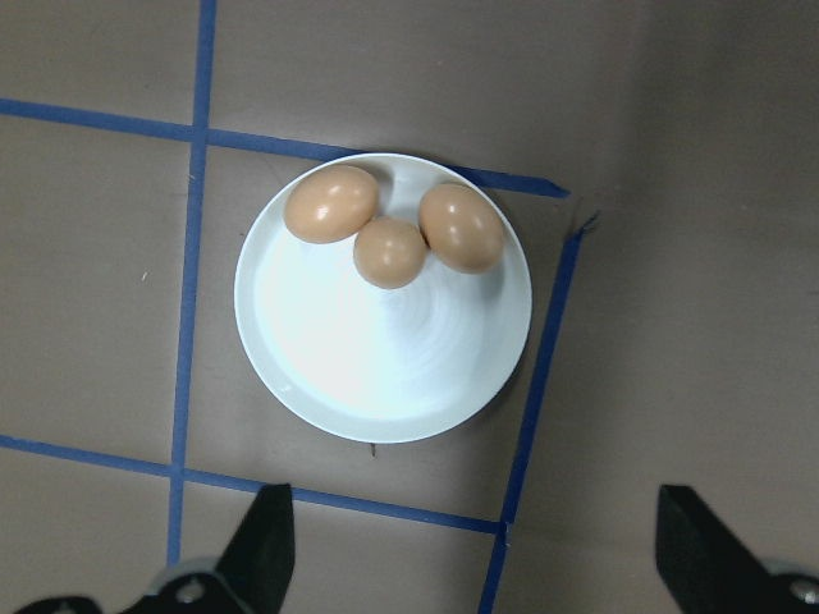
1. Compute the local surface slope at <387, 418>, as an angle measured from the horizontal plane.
12°
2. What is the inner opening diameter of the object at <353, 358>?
17.4 cm
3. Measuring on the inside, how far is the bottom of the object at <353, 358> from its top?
1.2 cm
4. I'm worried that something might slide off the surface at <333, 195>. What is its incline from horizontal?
19°
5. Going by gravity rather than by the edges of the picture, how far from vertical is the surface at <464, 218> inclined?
73°
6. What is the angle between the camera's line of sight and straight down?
15°
